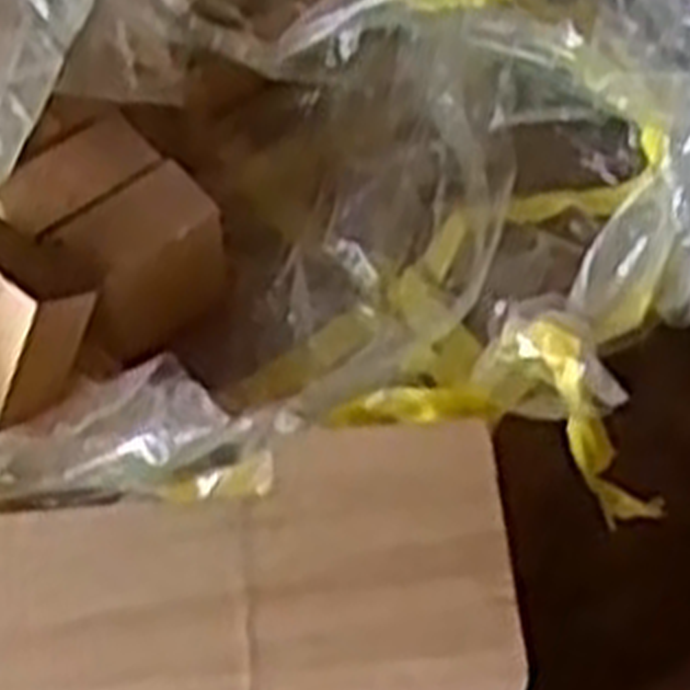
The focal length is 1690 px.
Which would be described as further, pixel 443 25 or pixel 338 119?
pixel 338 119

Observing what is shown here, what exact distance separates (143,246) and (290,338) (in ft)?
0.215

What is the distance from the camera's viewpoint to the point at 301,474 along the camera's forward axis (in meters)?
0.516

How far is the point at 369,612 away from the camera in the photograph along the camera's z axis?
0.495 m

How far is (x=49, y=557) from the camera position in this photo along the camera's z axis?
502 mm

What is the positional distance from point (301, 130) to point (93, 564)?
0.254 metres

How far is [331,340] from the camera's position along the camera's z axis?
62.0 centimetres

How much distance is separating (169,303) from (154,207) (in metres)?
0.037

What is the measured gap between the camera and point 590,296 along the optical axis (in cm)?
61.3

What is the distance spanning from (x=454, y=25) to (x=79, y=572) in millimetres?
252

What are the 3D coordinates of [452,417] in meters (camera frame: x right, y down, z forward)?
(0.035, 0.023, 0.552)

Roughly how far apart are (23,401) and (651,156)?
9.98 inches

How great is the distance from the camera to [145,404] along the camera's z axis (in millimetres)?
594

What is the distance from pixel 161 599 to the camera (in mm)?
494

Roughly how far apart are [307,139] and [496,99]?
0.079 m

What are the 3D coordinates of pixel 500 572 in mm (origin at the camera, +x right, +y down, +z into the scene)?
(45, 66, 500)

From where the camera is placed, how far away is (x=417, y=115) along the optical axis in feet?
2.239

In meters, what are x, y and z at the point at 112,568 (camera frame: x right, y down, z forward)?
(-0.068, 0.065, 0.498)

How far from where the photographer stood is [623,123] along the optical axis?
0.663 m
